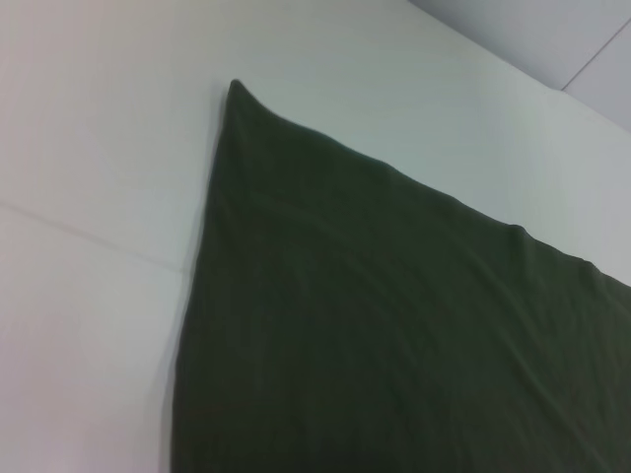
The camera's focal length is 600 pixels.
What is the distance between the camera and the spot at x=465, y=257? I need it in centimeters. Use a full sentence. The distance between the lens and the spot at x=465, y=257 is 44.4 cm.
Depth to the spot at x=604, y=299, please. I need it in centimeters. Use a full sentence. The camera is separated from the spot at x=604, y=299 by 51.1 cm.
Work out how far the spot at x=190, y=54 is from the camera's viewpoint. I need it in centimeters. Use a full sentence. Measured from the camera, the spot at x=190, y=54 is 43.6 cm away.
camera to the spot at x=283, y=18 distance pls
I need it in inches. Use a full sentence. The spot at x=283, y=18 appears at a camera distance of 21.7 in.
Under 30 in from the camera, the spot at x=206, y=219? yes
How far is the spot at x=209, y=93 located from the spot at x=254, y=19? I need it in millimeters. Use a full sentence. A string stretched from the spot at x=209, y=93 to the spot at x=254, y=19 would measure 138 mm.
